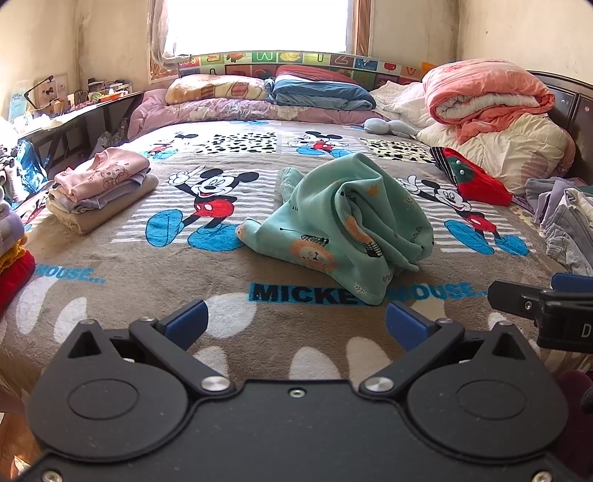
Which one is closer up, point [219, 351] or point [481, 237]?
a) point [219, 351]
b) point [481, 237]

a

Which one is closer up, point [347, 65] or point [252, 385]?
a) point [347, 65]
b) point [252, 385]

b

Which one is closer up, point [258, 54] or point [209, 340]?
a) point [258, 54]
b) point [209, 340]

b

How far back from the lens is point [265, 270]?
a) 26in
b) 10in
c) 16in

c

Estimate how far point [347, 65] lies from point [252, 385] in the physical scene.
a) 154in
b) 41in
c) 79in
d) 21in

c

